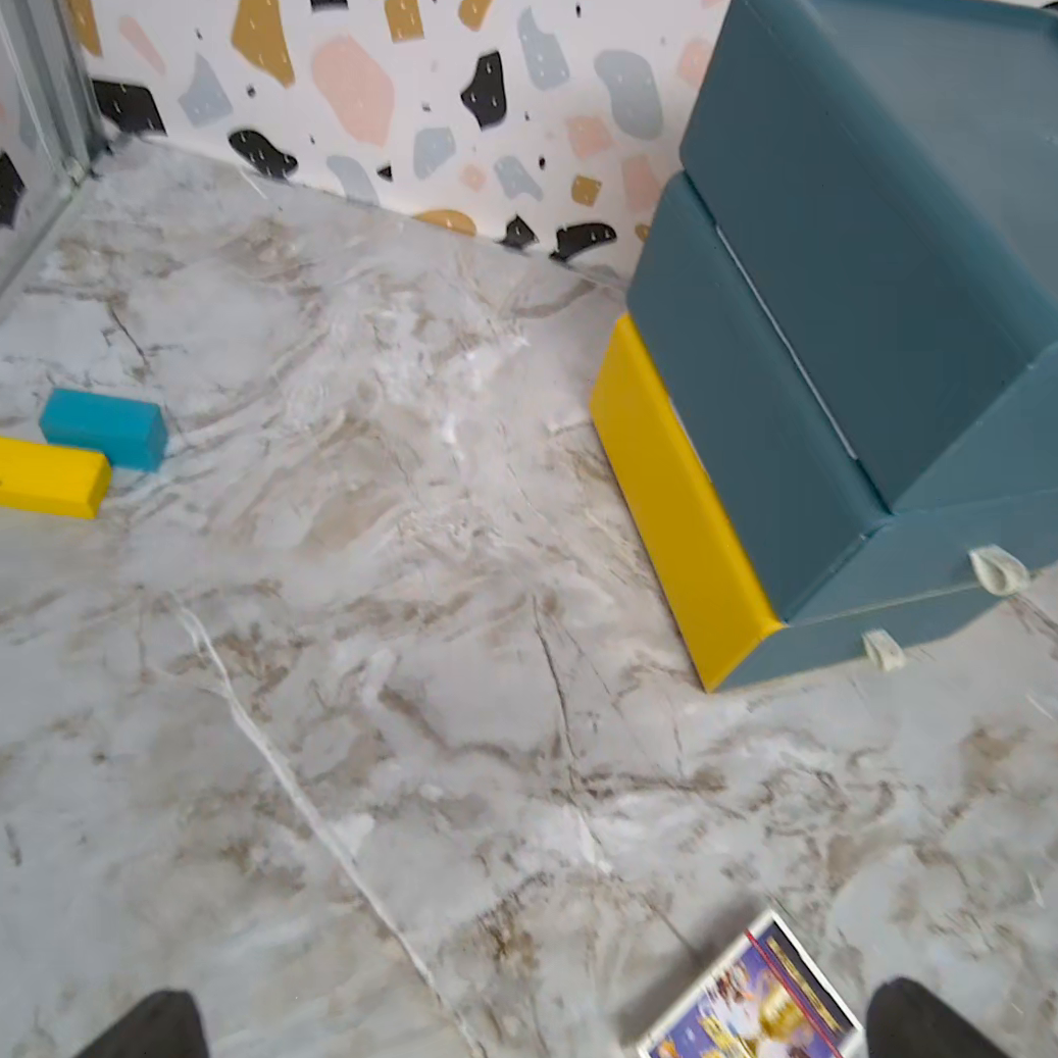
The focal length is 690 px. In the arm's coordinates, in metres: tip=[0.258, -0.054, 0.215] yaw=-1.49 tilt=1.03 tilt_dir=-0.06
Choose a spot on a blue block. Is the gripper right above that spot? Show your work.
Blue block: at (104, 427)
Going straight down, the gripper lands at: (410, 1050)
Error right in the picture ~ -0.176 m
Error up in the picture ~ 0.248 m
Picture right, in the arm's axes = (cos(yaw), sin(yaw)) = (cos(-1.49), sin(-1.49)) = (0.081, -0.997)
Picture up, in the arm's axes = (-sin(yaw), cos(yaw)) = (0.997, 0.081)
Move = error right * picture right + error up * picture up = -0.176 * (0.081, -0.997) + 0.248 * (0.997, 0.081) = (0.233, 0.196) m
Target = tip + move = (0.258, -0.054) + (0.233, 0.196) = (0.491, 0.142) m
Distance to move = sqrt(0.233**2 + 0.196**2) = 0.304 m
Lined up (within 0.02 m)? 0.304 >= 0.02, so no
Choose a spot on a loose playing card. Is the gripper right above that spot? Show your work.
Loose playing card: at (747, 1048)
Going straight down, the gripper lands at: (410, 1050)
Error right in the picture ~ 0.135 m
Error up in the picture ~ 0.000 m
Picture right, in the arm's axes = (cos(yaw), sin(yaw)) = (cos(-1.49), sin(-1.49)) = (0.081, -0.997)
Picture up, in the arm's axes = (-sin(yaw), cos(yaw)) = (0.997, 0.081)
Move = error right * picture right + error up * picture up = 0.135 * (0.081, -0.997) + 0.000 * (0.997, 0.081) = (0.011, -0.135) m
Target = tip + move = (0.258, -0.054) + (0.011, -0.135) = (0.269, -0.189) m
Distance to move = sqrt(0.011**2 + (-0.135)**2) = 0.135 m
Lined up (within 0.02 m)? 0.135 >= 0.02, so no
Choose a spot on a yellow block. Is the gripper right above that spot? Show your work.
Yellow block: at (32, 476)
Going straight down, the gripper lands at: (410, 1050)
Error right in the picture ~ -0.203 m
Error up in the picture ~ 0.222 m
Picture right, in the arm's axes = (cos(yaw), sin(yaw)) = (cos(-1.49), sin(-1.49)) = (0.081, -0.997)
Picture up, in the arm's axes = (-sin(yaw), cos(yaw)) = (0.997, 0.081)
Move = error right * picture right + error up * picture up = -0.203 * (0.081, -0.997) + 0.222 * (0.997, 0.081) = (0.205, 0.220) m
Target = tip + move = (0.258, -0.054) + (0.205, 0.220) = (0.463, 0.166) m
Distance to move = sqrt(0.205**2 + 0.220**2) = 0.301 m
Lined up (within 0.02 m)? 0.301 >= 0.02, so no
